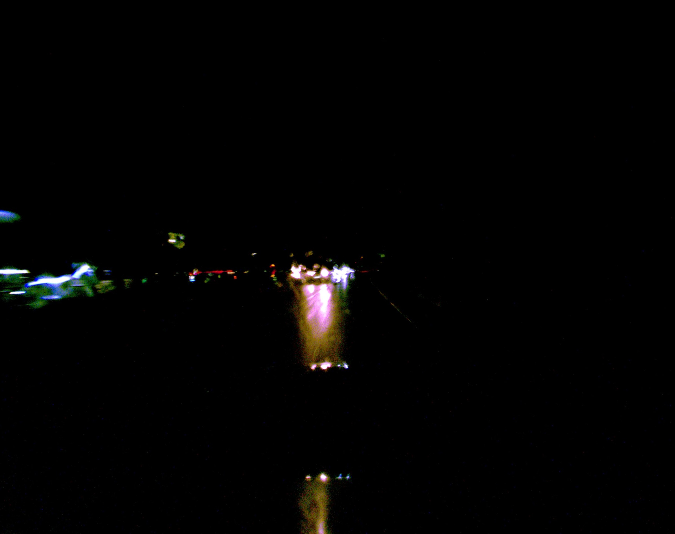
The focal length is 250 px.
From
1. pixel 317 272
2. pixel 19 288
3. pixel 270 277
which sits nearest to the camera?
pixel 270 277

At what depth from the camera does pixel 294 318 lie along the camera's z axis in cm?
761

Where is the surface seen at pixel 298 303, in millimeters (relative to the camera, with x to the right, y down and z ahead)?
(-1852, 1566, 10677)

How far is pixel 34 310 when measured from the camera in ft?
91.3

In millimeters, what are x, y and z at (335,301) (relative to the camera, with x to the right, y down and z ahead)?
(-281, 1557, 11178)

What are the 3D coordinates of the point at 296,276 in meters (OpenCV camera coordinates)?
(-7.37, 1.69, 40.43)

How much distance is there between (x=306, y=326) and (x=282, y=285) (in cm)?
1445

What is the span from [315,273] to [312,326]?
2006cm

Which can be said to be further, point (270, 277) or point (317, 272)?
point (317, 272)

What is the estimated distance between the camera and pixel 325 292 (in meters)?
15.0

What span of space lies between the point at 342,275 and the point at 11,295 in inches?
2056

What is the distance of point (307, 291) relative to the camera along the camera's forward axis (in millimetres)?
15391

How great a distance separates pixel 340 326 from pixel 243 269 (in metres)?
69.7

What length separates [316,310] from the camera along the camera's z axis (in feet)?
29.5

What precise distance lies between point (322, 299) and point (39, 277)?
71.9m

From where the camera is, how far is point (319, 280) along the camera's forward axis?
26.6m

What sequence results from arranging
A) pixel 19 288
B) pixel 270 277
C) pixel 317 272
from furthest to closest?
pixel 19 288, pixel 317 272, pixel 270 277

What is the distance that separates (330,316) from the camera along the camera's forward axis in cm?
779

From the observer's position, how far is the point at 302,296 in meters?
13.0

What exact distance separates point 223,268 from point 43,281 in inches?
1341

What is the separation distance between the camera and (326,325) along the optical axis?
6767mm
